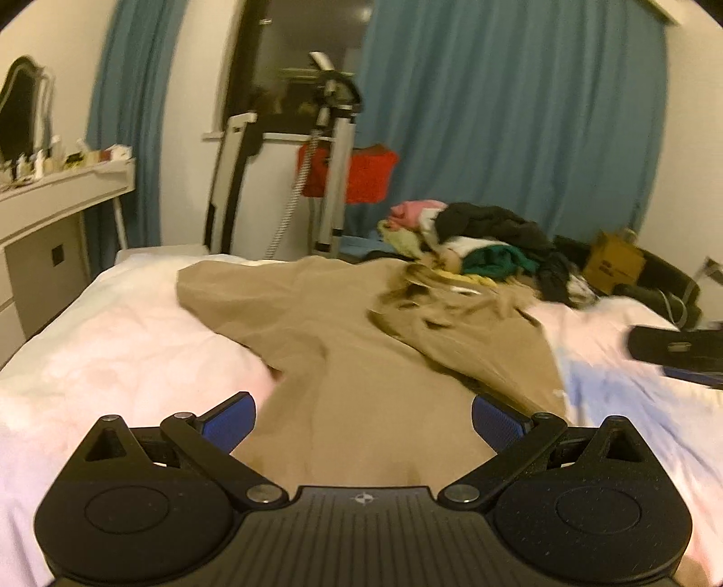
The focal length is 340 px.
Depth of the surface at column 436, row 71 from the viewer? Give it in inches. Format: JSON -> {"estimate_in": 46.0}
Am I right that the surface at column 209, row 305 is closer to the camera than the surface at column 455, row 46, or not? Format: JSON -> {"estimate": true}
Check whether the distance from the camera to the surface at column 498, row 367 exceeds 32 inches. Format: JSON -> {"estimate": false}
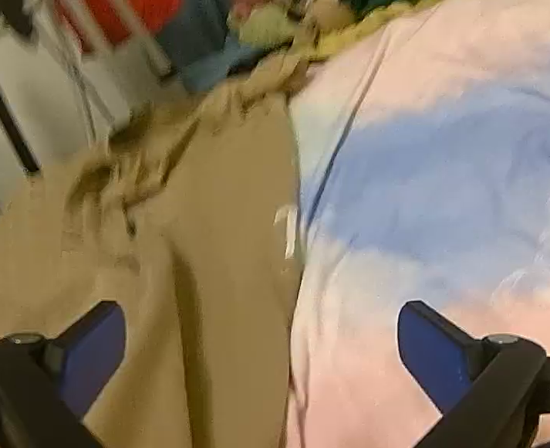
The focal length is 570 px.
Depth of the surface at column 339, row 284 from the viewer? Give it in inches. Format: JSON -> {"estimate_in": 14.6}
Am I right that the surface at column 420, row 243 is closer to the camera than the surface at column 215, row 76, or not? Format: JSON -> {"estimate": true}
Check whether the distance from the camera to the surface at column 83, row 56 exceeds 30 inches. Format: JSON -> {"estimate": true}
